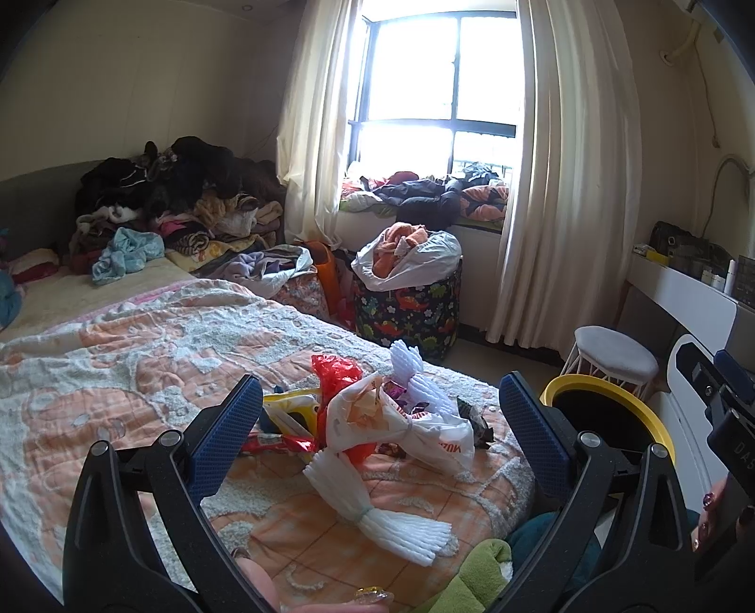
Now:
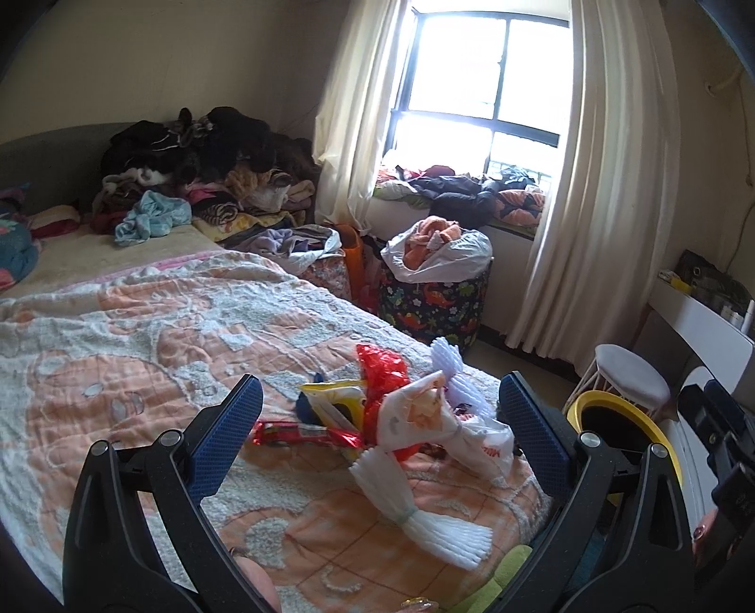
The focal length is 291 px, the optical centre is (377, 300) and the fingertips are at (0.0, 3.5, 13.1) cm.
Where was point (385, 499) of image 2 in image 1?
[339, 499]
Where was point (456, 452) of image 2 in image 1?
[413, 450]
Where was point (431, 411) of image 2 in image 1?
[373, 411]
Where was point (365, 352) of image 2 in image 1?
[318, 361]
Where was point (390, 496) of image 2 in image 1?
[343, 497]
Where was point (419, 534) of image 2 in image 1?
[373, 531]
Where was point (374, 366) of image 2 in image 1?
[326, 374]
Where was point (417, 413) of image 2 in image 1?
[360, 414]
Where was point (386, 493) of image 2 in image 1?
[340, 494]
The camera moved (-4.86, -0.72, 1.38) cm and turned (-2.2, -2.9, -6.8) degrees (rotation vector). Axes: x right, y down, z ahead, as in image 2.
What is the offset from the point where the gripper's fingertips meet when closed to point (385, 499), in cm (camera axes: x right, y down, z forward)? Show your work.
Same point in image 1: (339, 499)
Lens distortion: too large to triangulate
Estimated depth ≈ 20.2 cm
Right of the camera ≈ 0.7 cm
Down from the camera ≈ 16.7 cm
Offset = (right, down, depth) - fingertips = (0.7, 16.7, 20.2) - (0.0, 3.5, 13.1) = (0.7, 13.2, 7.1) cm
Would the fingertips close on that exact spot? no
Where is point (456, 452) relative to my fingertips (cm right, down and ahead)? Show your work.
Same point in image 1: (413, 450)
Lens distortion: too large to triangulate
Estimated depth ≈ 26.5 cm
Right of the camera ≈ 8.2 cm
Down from the camera ≈ 15.8 cm
Offset = (right, down, depth) - fingertips = (8.2, 15.8, 26.5) - (0.0, 3.5, 13.1) = (8.2, 12.3, 13.4) cm
Would the fingertips close on that exact spot? no
